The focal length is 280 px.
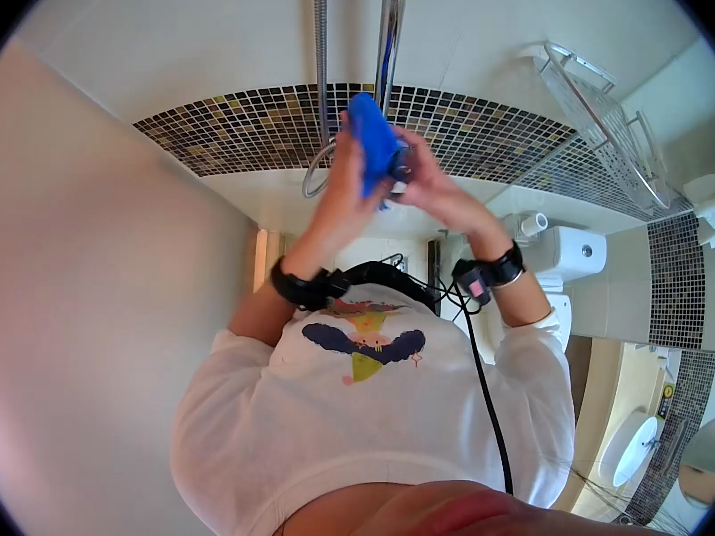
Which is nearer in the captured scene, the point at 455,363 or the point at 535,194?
the point at 455,363

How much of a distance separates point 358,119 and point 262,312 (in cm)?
26.9

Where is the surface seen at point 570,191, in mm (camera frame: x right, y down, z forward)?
(642, -238, 621)

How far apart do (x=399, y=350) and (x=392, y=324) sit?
0.034m

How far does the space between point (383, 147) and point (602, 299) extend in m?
1.346

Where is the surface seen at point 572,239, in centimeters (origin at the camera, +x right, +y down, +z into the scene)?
(79.0, -11.5, 77.5)

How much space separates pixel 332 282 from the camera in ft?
1.133

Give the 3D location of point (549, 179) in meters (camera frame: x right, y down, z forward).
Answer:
(0.524, -0.247, 0.586)

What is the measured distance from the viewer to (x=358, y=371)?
0.789ft

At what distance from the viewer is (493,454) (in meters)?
0.167

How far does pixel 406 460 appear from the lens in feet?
0.486

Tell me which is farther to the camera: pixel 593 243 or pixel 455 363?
pixel 593 243

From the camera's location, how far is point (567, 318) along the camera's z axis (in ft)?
3.166

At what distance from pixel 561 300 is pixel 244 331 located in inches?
48.68

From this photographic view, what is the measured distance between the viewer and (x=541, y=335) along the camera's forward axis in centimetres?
30.2

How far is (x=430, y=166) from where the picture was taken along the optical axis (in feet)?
0.913

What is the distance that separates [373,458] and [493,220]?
27.3 cm

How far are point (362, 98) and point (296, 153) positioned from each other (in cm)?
33.8

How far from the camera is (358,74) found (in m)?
0.340

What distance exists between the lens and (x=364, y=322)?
0.290 meters
